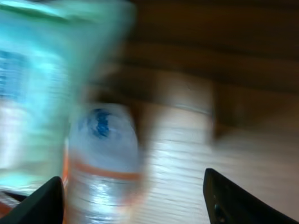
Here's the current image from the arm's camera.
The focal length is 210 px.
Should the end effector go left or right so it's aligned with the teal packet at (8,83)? left
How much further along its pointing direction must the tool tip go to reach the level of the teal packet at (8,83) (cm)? 3.4 centimetres
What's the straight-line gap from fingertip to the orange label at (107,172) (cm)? 1.3 centimetres
